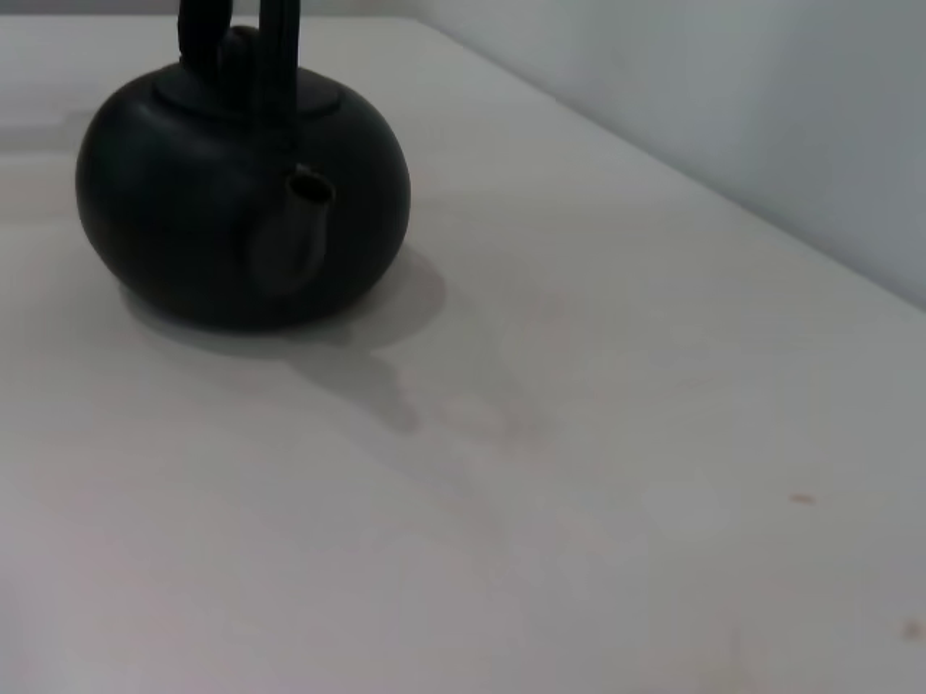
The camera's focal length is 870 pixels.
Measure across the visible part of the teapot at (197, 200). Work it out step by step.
Real span ≈ 11.8 cm
Edge pixels: (106, 265), (353, 91)
Span in pixels = √((353 - 106)² + (265 - 91)²) = 302 px
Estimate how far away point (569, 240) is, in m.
0.455
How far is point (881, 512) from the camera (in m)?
0.299
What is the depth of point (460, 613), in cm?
24.3
